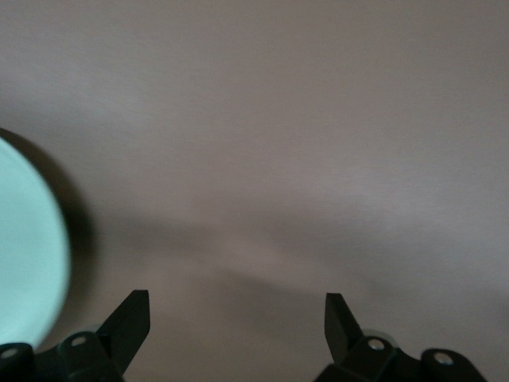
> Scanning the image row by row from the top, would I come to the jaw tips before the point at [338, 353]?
Yes
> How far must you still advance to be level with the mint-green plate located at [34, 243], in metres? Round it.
0.06 metres
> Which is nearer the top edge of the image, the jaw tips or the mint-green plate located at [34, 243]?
The mint-green plate located at [34, 243]
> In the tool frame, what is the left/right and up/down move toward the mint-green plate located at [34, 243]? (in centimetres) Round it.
Left by 15 centimetres, up by 2 centimetres
